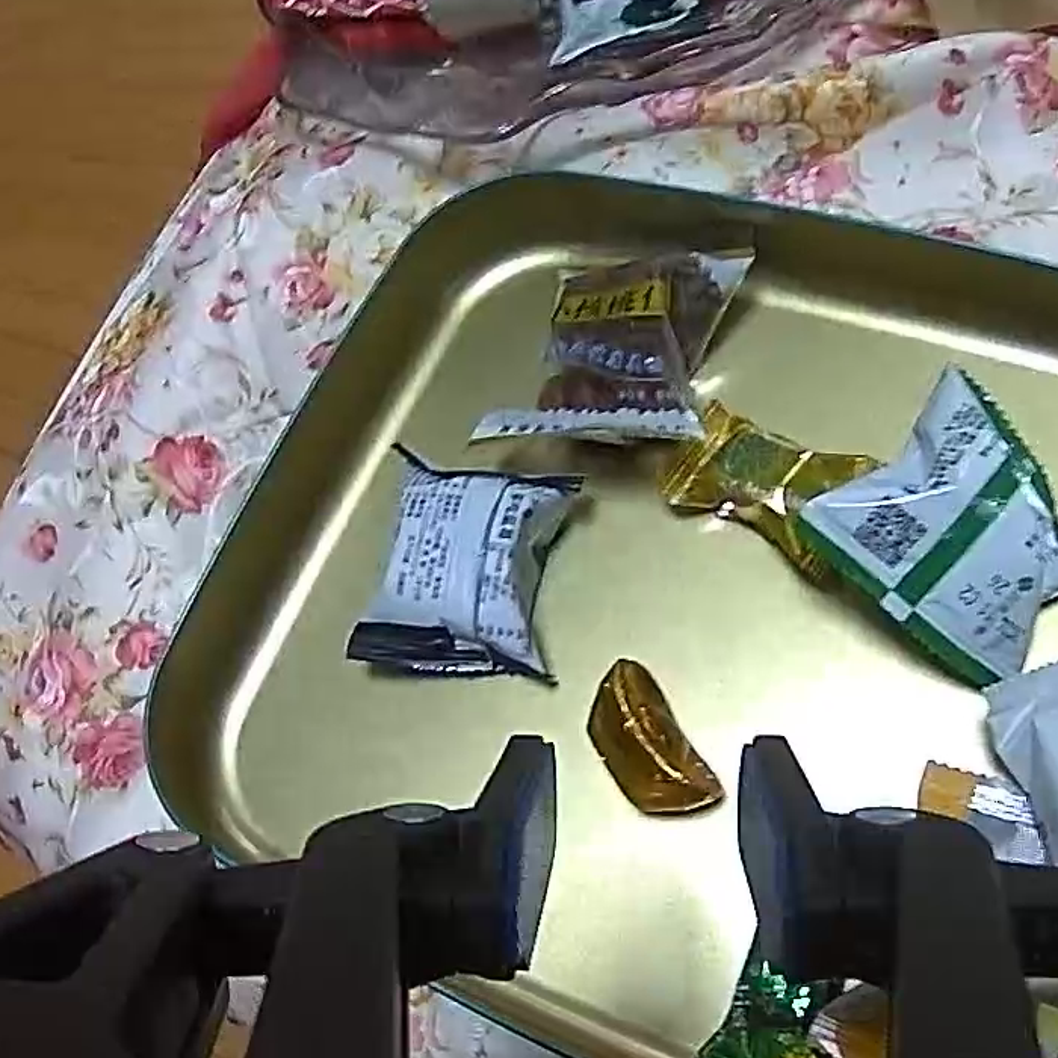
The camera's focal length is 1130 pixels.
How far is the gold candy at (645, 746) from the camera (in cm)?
25.2
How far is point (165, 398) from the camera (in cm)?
32.7
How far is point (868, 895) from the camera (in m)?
0.094
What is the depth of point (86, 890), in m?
0.082
